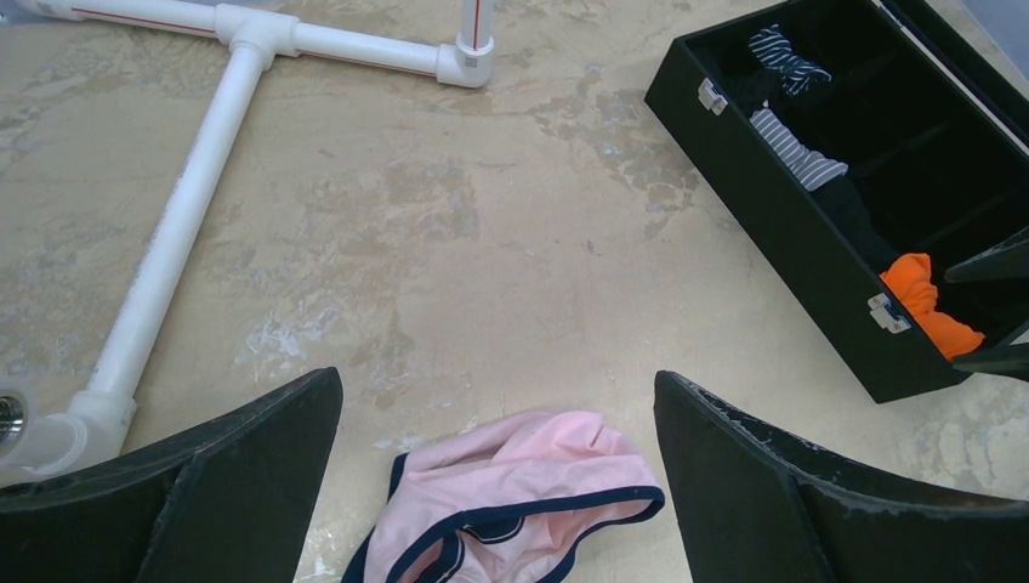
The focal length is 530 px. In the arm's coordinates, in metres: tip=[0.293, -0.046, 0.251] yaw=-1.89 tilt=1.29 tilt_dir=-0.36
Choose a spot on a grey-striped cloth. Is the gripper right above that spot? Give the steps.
Grey-striped cloth: pixel (808, 164)
Going straight down, the gripper lands at: (466, 467)
Error right in the image ~ 0.283 m
Error up in the image ~ 0.253 m
Image right, in the arm's axes = (cos(yaw), sin(yaw)) = (cos(-1.89), sin(-1.89)) = (-0.314, -0.949)
Image up, in the arm's axes = (-sin(yaw), cos(yaw)) = (0.949, -0.314)
Move = error right * image right + error up * image up = 0.283 * (-0.314, -0.949) + 0.253 * (0.949, -0.314) = (0.151, -0.348) m
New position = tip + move = (0.293, -0.046) + (0.151, -0.348) = (0.444, -0.394) m
Length of the move = sqrt(0.151**2 + (-0.348)**2) = 0.379 m
Lined up (within 0.02 m)? 0.379 >= 0.02, so no
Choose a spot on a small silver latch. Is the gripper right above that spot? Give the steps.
Small silver latch: pixel (883, 312)
Going straight down, the gripper lands at: (466, 467)
Error right in the image ~ 0.306 m
Error up in the image ~ 0.113 m
Image right, in the arm's axes = (cos(yaw), sin(yaw)) = (cos(-1.89), sin(-1.89)) = (-0.314, -0.949)
Image up, in the arm's axes = (-sin(yaw), cos(yaw)) = (0.949, -0.314)
Move = error right * image right + error up * image up = 0.306 * (-0.314, -0.949) + 0.113 * (0.949, -0.314) = (0.011, -0.326) m
New position = tip + move = (0.293, -0.046) + (0.011, -0.326) = (0.304, -0.372) m
Length of the move = sqrt(0.011**2 + (-0.326)**2) = 0.326 m
Lined up (within 0.02 m)? 0.326 >= 0.02, so no
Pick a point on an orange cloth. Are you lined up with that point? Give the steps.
Orange cloth: pixel (955, 339)
Going straight down, the gripper lands at: (466, 467)
Error right in the image ~ 0.374 m
Error up in the image ~ 0.099 m
Image right, in the arm's axes = (cos(yaw), sin(yaw)) = (cos(-1.89), sin(-1.89)) = (-0.314, -0.949)
Image up, in the arm's axes = (-sin(yaw), cos(yaw)) = (0.949, -0.314)
Move = error right * image right + error up * image up = 0.374 * (-0.314, -0.949) + 0.099 * (0.949, -0.314) = (-0.023, -0.386) m
New position = tip + move = (0.293, -0.046) + (-0.023, -0.386) = (0.270, -0.432) m
Length of the move = sqrt((-0.023)**2 + (-0.386)**2) = 0.387 m
Lined up (within 0.02 m)? 0.387 >= 0.02, so no
